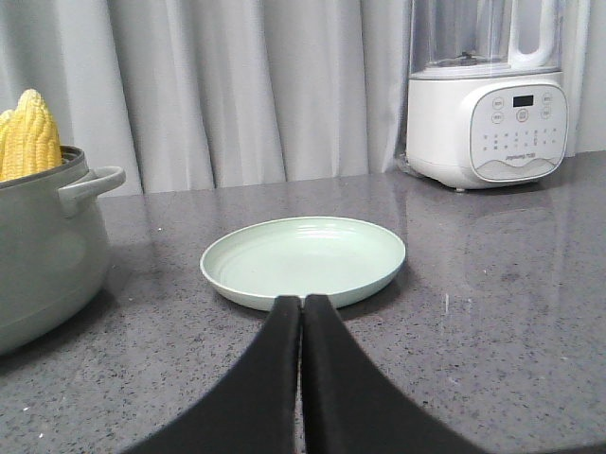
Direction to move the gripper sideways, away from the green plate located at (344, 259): left.
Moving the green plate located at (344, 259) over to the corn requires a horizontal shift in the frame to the left.
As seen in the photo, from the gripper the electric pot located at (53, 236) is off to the left.
